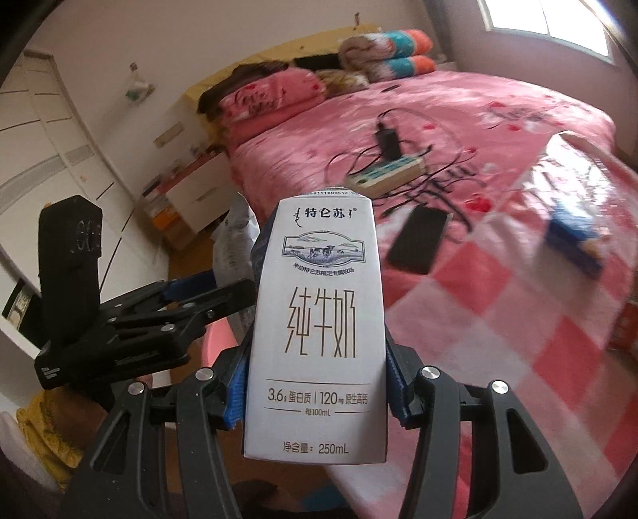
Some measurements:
Is the point at (x=247, y=438) more remote from the camera than the spot at (x=215, y=343)? Format: JSON
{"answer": false}

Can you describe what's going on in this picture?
A black gripper holds a white milk carton in a bedroom, in front of a bed with pink bedding on which a power strip, cables and a phone are lying.

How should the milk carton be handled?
Grip it gently by its sides and keep it upright so the carton isn't crushed and the milk doesn't leak.

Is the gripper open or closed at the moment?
It is partly open, with its jaws on either side of a milk carton.

What's the distance from my viewpoint to the wrapper at (x=233, y=248), in inches? Roughly is fine. Format: JSON
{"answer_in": 7}

